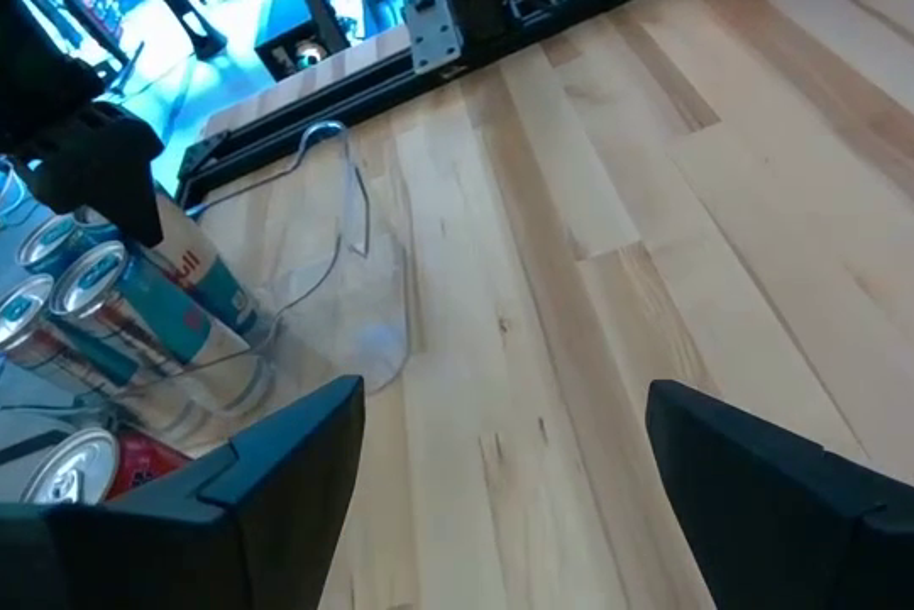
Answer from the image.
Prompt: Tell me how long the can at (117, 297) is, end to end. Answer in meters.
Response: Roughly 0.141 meters

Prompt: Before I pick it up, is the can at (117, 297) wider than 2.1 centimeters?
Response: Yes

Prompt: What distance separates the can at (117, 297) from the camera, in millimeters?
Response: Roughly 302 millimeters

